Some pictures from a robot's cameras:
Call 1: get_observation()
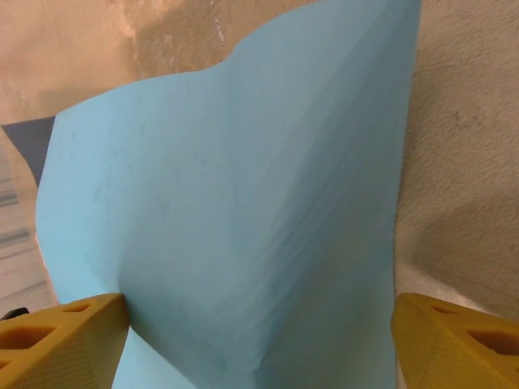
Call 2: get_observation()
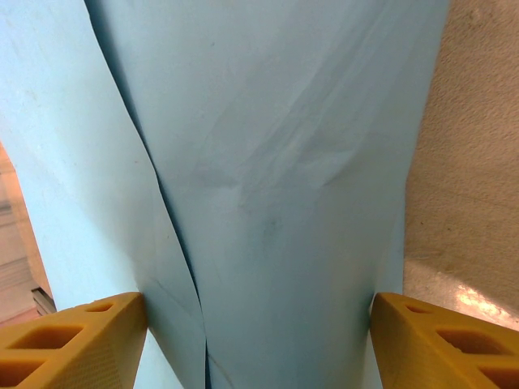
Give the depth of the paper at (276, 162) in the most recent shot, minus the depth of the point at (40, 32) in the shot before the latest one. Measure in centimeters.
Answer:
-18.6 centimetres.
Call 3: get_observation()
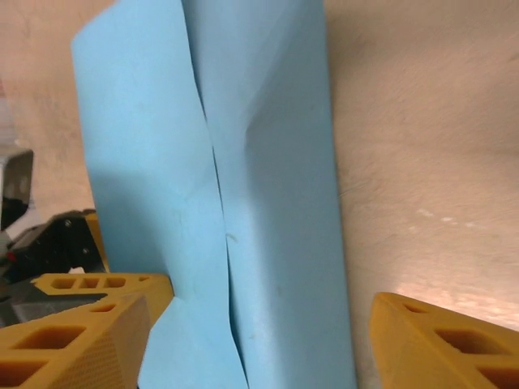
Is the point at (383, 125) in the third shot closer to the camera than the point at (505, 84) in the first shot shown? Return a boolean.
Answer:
False
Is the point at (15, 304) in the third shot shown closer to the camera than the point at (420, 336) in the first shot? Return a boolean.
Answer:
False
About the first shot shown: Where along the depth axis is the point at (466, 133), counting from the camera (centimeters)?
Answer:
8.4 centimetres.
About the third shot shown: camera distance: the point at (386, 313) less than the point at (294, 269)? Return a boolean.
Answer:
True
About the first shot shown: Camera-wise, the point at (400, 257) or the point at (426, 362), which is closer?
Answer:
The point at (426, 362).
